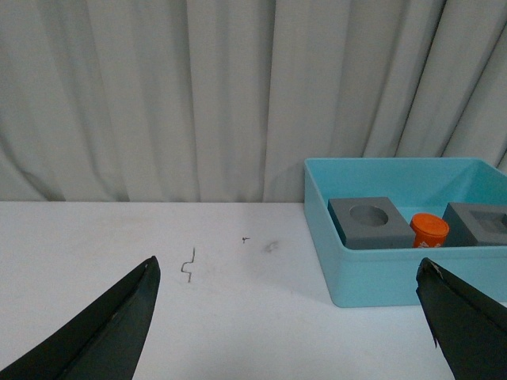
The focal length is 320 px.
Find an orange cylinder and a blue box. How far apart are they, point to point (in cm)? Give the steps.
Orange cylinder: pixel (430, 227), depth ≈ 40.3 cm
Blue box: pixel (363, 277), depth ≈ 35.8 cm
Offset in the image plane ≈ 11.5 cm
Depth offset = 40.3 − 35.8 = 4.5 cm
Total distance = √(offset in the image plane² + depth offset²) = √(11.5² + 4.5²) = 12.3 cm
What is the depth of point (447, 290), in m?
0.09
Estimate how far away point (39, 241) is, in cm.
49.6
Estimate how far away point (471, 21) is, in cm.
42.4
